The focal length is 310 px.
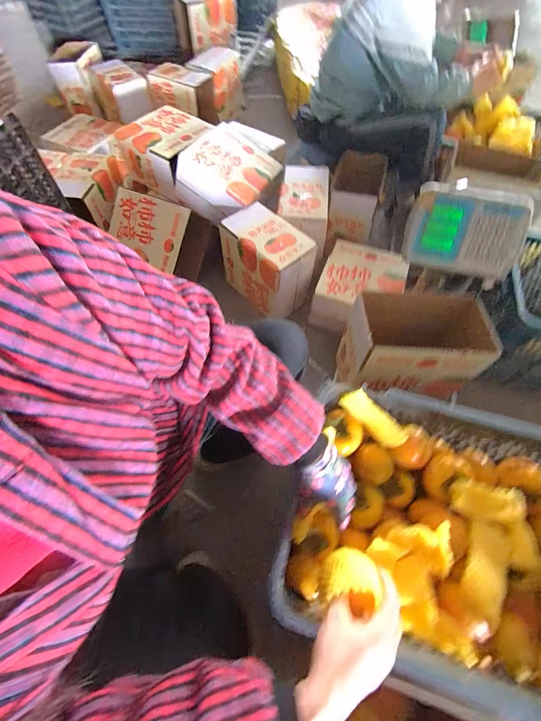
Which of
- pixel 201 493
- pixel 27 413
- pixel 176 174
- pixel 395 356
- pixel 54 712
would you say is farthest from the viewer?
pixel 176 174

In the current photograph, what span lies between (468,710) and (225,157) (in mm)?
1372

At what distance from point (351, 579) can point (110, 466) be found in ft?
1.003

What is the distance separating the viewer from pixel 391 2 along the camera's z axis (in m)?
0.924

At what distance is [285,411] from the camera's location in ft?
1.266

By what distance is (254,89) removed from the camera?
2.076m

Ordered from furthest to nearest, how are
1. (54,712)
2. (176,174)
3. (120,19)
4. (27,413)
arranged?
(120,19) → (176,174) → (54,712) → (27,413)

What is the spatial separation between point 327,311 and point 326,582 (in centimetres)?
73.1

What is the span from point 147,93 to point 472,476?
201.4cm

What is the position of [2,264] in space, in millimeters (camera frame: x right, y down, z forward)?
(-137, -49, 158)

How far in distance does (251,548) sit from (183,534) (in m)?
0.176

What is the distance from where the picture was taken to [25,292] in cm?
16.7

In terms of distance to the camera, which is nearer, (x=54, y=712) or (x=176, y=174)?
(x=54, y=712)

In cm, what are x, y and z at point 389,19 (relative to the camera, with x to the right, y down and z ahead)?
(36.5, -104.7, 95.0)

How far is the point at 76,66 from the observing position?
1.518 m

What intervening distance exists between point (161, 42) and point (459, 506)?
2763 millimetres

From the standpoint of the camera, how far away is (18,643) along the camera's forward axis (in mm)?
180

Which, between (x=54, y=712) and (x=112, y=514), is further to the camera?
(x=54, y=712)

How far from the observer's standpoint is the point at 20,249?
0.166m

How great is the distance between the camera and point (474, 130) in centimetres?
122.6

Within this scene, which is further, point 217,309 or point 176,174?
point 176,174

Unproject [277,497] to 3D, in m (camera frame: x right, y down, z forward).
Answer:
(0.018, 0.368, 0.828)

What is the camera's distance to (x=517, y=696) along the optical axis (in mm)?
383
